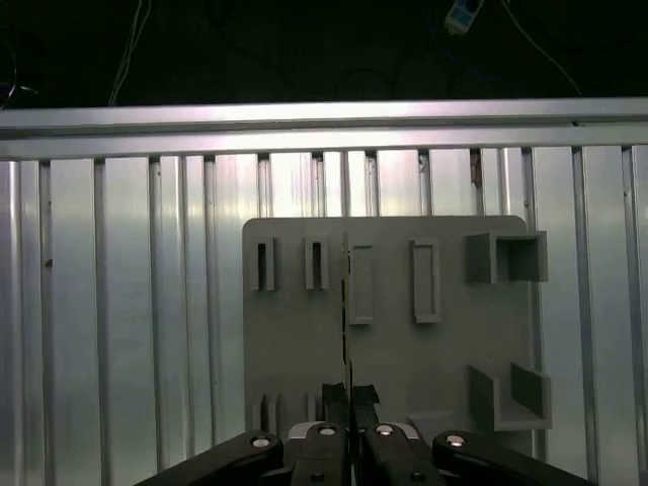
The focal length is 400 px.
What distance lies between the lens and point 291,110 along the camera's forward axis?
29.6cm

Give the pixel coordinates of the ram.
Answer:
[346,303]

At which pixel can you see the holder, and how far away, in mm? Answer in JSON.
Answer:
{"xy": [447, 355], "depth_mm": 289}

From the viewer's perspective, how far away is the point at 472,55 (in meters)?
1.15

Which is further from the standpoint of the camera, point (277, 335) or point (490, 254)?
point (277, 335)

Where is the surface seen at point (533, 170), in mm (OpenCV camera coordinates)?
(159, -59, 303)

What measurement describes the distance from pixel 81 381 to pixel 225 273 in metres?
0.13

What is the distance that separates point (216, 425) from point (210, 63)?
1088mm

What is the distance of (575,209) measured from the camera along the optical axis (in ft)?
1.00

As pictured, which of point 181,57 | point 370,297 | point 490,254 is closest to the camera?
point 490,254

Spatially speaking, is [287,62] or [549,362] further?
[287,62]

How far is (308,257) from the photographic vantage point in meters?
0.27

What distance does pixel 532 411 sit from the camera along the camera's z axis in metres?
0.26

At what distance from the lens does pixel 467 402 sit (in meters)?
0.29

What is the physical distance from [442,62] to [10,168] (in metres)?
1.13

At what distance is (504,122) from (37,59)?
4.302 ft

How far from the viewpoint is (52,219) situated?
29.0 cm

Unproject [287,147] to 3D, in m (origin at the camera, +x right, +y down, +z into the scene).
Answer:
(-0.027, -0.075, 0.297)

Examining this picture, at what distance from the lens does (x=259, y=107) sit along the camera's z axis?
29.7cm
